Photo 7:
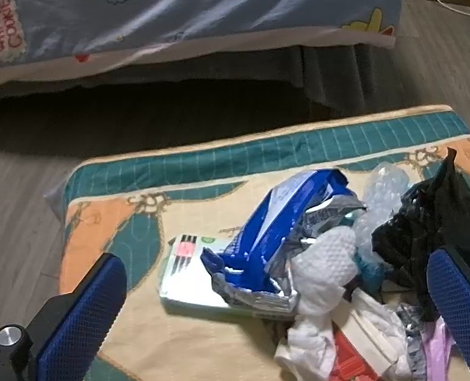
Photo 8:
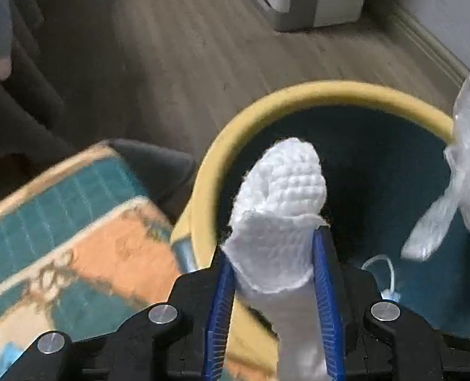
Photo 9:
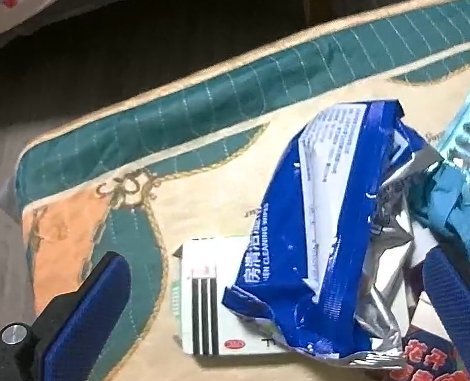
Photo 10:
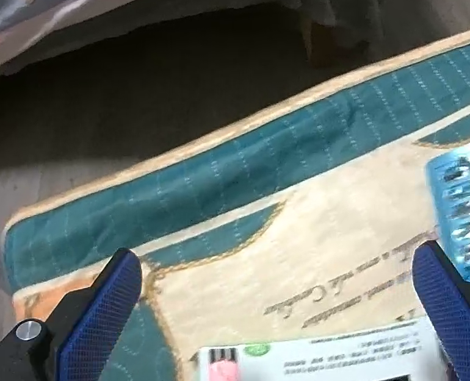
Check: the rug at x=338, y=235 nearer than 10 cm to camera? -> no
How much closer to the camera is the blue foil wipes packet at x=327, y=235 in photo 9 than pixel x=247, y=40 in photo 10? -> 45.1 cm
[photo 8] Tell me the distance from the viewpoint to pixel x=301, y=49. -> 74.1 cm
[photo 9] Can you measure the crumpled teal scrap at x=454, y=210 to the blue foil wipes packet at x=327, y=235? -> 7.7 cm
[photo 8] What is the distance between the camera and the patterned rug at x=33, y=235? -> 26.0 cm
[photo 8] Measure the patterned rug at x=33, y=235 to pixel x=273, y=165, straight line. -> 22.0 cm
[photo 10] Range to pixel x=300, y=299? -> 20.9 cm
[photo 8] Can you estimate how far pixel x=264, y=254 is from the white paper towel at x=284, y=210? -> 1.5 cm
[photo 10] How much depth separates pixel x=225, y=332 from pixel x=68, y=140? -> 38.7 cm
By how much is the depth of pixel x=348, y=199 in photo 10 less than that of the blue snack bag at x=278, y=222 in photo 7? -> 6.7 cm
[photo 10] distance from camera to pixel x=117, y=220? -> 24.2 cm
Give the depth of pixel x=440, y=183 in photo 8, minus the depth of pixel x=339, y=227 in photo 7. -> 4.8 cm
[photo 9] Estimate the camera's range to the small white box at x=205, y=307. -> 20.4 cm
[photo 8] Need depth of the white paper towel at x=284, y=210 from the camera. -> 11.5 cm
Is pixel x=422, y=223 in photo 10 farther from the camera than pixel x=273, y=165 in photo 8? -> yes
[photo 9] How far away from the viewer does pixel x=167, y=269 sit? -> 23.7 cm
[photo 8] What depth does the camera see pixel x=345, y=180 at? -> 39.2 cm
